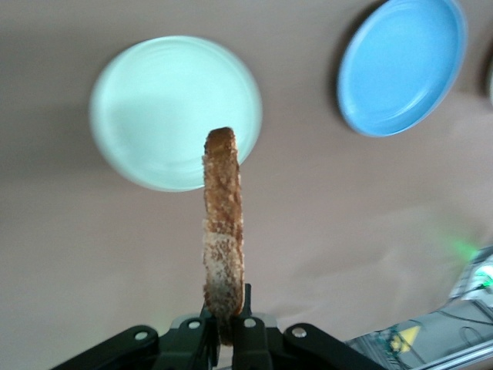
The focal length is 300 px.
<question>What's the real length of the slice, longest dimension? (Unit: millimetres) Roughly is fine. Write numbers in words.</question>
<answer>Eighty-nine millimetres.</answer>
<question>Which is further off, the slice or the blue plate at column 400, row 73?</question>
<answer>The blue plate.</answer>
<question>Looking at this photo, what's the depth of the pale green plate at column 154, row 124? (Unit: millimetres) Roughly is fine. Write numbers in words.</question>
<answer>Three hundred eighty-six millimetres.</answer>
